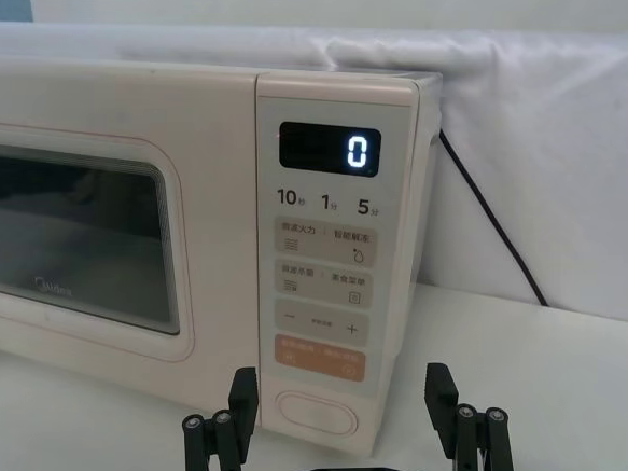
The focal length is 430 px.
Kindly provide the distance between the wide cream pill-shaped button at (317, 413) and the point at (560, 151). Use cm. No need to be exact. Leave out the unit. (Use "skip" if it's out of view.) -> 36
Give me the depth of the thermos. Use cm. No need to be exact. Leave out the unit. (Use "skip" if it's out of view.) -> skip
